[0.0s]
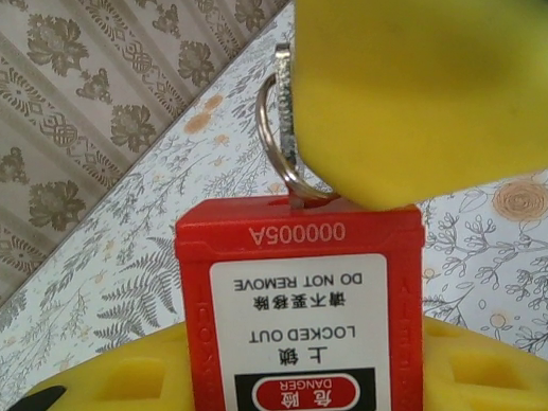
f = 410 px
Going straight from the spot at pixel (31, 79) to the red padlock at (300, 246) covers 53.0cm.
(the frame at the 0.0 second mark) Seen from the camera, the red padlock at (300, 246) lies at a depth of 6.2cm.
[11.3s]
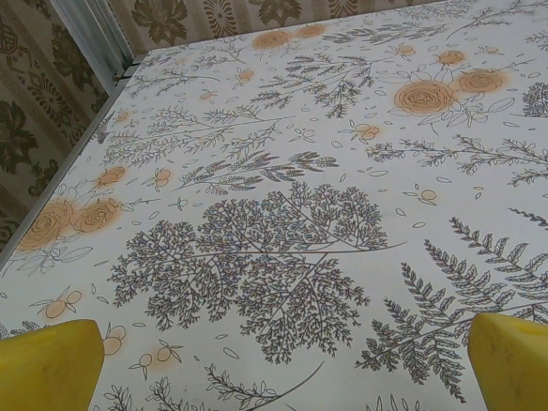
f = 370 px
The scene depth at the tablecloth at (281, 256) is 19.5cm.
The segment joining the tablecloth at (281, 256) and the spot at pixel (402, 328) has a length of 6.9cm.
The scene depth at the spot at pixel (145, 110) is 33.0cm.
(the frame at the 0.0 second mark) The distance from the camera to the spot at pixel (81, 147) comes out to 54.4cm.
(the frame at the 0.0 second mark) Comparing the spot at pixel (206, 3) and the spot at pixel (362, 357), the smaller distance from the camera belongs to the spot at pixel (362, 357).
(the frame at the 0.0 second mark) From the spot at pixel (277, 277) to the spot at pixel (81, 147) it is 54.7cm.
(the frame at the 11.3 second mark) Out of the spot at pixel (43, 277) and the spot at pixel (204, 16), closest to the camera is the spot at pixel (43, 277).
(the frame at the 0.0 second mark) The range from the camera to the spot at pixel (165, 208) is 47.6cm.
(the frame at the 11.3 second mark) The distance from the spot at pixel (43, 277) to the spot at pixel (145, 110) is 17.1cm.
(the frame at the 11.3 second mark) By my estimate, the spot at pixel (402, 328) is 15.7cm from the camera.
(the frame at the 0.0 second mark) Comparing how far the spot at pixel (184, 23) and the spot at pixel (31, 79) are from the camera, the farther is the spot at pixel (184, 23).
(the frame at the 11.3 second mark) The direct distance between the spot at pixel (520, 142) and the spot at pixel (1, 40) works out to 42.8cm.
